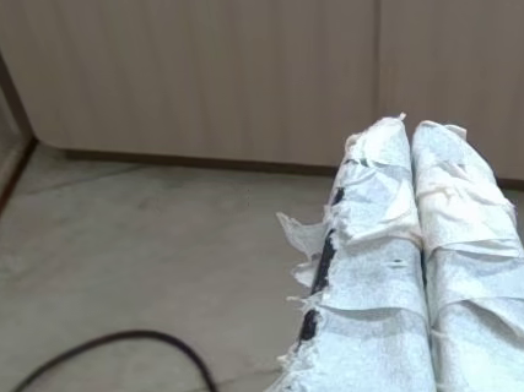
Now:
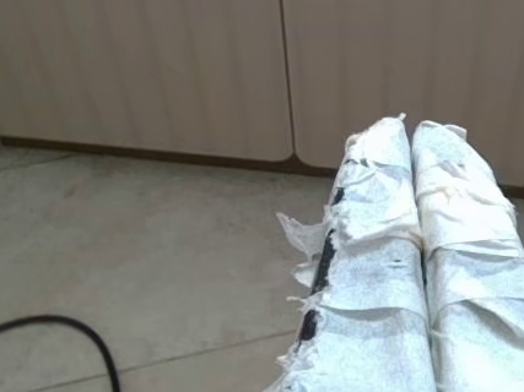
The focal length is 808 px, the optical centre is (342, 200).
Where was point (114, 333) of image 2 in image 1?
[207, 347]
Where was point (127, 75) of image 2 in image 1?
[208, 84]
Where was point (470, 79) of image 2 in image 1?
out of view
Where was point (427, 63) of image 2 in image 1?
[521, 65]
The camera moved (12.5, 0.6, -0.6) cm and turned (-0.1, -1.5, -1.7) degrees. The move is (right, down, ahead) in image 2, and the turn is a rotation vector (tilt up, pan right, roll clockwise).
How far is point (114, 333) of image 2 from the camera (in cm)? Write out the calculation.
In image 1: (207, 347)
Lens distortion: small
Without the rotation = (207, 347) rotated by (0.1, 1.5, 1.7) degrees = (224, 341)
Disparity in x = 224 - 114 = 110 px
Pixels from centre = 224 - 342 = -118 px
Depth = (focal length × move right - pixels from centre × move ahead) / disparity = (808 × 12.5 - (-118) × (-0.6)) / 110 = (10100 - 70.8) / 110 = 10029.2 / 110 = 91.2 cm
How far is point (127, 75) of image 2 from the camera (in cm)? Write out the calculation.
In image 1: (208, 84)
Lens distortion: small
Without the rotation = (208, 84) rotated by (0.1, 1.5, 1.7) degrees = (233, 79)
Disparity in x = 233 - 127 = 106 px
Pixels from centre = 233 - 342 = -109 px
Depth = (focal length × move right - pixels from centre × move ahead) / disparity = (808 × 12.5 - (-109) × (-0.6)) / 106 = (10100 - 65.4) / 106 = 10034.6 / 106 = 94.7 cm
